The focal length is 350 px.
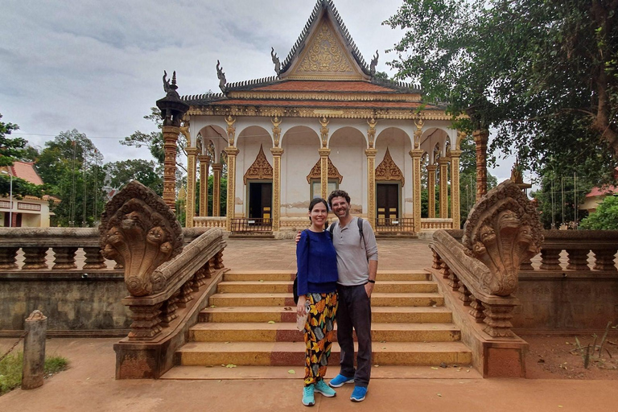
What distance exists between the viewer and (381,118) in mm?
15430

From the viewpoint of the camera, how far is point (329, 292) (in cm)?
289

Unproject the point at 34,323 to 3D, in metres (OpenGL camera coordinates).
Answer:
(-2.56, -1.10, -3.26)

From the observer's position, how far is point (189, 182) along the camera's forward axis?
1503 centimetres

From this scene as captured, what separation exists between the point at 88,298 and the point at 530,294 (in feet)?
19.8

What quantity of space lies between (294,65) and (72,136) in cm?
4139

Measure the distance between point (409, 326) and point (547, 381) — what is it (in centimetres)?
138

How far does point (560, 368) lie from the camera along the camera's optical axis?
3660mm

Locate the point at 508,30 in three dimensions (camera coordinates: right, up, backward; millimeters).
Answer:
(2846, 2513, -4996)

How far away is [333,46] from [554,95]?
16.0 meters

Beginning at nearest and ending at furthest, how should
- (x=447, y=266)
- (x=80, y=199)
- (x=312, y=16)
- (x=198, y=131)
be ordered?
(x=447, y=266) → (x=198, y=131) → (x=312, y=16) → (x=80, y=199)

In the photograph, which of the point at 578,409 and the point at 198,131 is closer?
the point at 578,409

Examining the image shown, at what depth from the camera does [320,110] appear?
1527cm

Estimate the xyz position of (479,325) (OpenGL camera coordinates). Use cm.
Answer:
(180, -126, -370)

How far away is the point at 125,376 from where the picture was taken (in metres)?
3.37

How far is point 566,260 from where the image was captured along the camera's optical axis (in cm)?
870

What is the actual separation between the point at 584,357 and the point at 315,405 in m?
3.08

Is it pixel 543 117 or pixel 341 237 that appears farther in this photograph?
pixel 543 117

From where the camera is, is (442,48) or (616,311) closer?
(616,311)

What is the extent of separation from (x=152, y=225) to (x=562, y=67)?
5486 mm

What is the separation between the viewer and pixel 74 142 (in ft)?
128

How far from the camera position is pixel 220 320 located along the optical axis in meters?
4.34

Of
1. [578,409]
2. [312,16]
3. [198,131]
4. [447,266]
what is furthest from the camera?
[312,16]
